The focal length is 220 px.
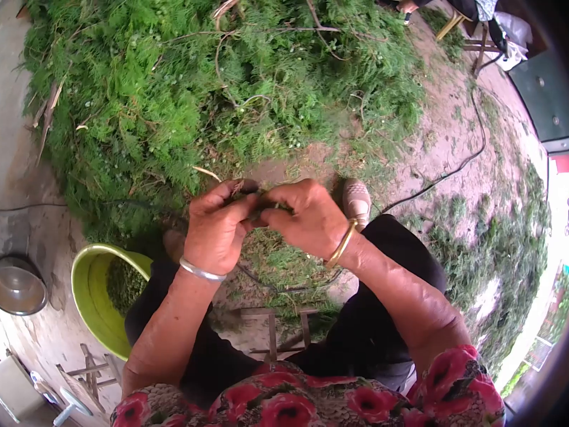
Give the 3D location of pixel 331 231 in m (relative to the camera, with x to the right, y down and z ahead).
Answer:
(0.045, 0.018, 0.210)

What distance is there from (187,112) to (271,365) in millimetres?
649

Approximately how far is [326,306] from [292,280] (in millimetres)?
148

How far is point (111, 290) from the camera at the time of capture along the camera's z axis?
2.089ft

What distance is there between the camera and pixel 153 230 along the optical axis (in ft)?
2.196

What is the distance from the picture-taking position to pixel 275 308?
2.286 feet

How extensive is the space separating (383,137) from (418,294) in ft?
2.062

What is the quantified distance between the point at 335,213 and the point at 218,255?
13.0cm

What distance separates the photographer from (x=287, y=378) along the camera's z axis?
23.0 cm

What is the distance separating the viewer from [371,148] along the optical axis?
687mm

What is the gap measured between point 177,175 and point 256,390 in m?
0.534

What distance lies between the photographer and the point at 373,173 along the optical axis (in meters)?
0.696

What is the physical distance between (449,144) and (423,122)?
160 mm

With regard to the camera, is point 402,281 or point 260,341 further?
point 260,341

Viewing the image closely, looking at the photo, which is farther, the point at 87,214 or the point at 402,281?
the point at 87,214

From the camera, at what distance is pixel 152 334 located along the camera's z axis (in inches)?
7.80

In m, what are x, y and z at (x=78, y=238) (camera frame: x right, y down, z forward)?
(-0.881, 0.125, 0.629)

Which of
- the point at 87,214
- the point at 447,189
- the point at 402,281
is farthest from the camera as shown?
the point at 447,189

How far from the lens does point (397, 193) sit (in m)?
0.707

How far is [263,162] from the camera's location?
0.675m

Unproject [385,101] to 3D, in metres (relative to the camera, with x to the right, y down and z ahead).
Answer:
(0.377, -0.387, 0.649)

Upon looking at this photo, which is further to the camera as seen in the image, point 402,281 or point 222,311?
point 222,311

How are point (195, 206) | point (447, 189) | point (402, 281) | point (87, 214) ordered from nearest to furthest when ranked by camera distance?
point (402, 281), point (195, 206), point (87, 214), point (447, 189)
